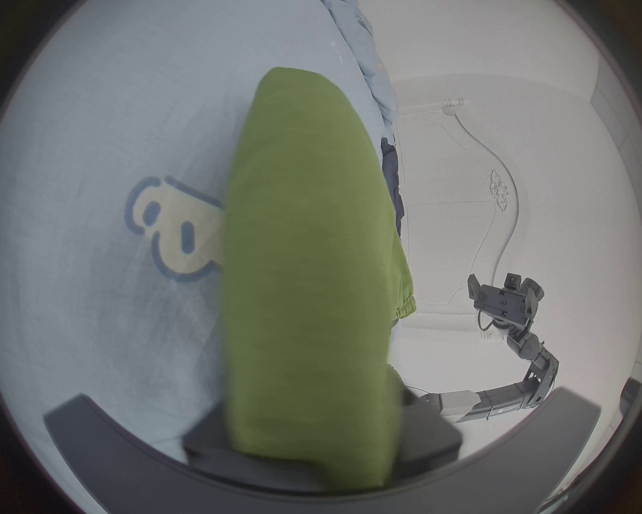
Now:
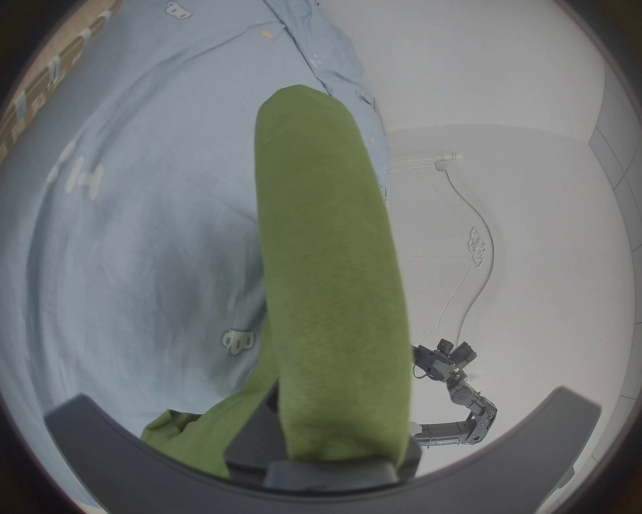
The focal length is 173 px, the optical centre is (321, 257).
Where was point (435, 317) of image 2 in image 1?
[464, 268]
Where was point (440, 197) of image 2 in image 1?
[454, 141]
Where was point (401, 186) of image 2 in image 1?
[409, 132]
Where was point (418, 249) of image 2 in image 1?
[437, 194]
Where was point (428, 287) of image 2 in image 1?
[453, 235]
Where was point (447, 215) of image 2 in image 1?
[464, 157]
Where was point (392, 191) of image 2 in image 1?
[399, 138]
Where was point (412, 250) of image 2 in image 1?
[431, 196]
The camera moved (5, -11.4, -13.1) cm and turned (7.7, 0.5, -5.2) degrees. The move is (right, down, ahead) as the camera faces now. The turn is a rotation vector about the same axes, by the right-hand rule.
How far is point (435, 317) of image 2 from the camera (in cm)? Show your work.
Same point in image 1: (464, 268)
Lens distortion: too large to triangulate
Estimated depth ~ 77.6 cm
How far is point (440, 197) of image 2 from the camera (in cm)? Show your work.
Same point in image 1: (454, 141)
Lens distortion: too large to triangulate
Estimated depth ~ 93.7 cm
